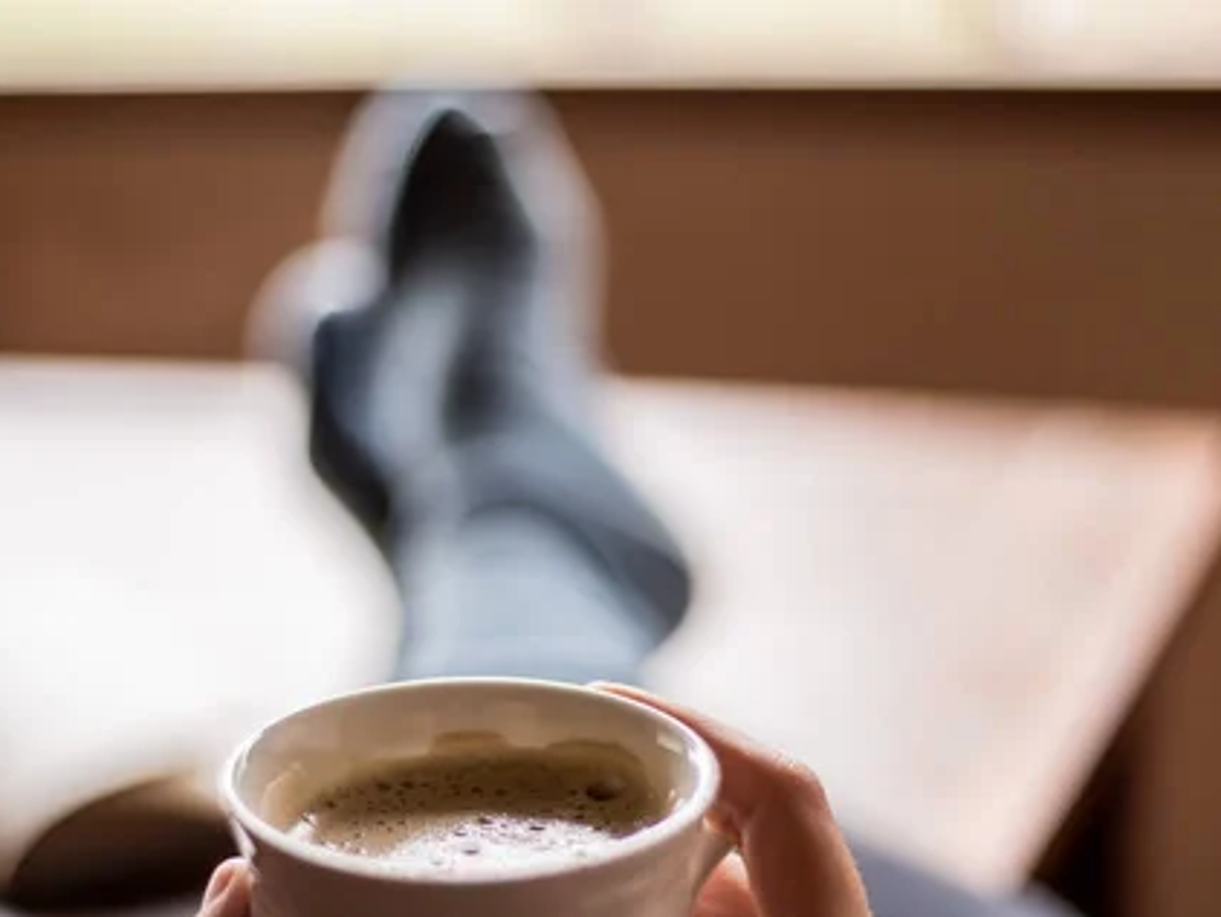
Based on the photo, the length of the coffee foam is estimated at 6.3 cm.
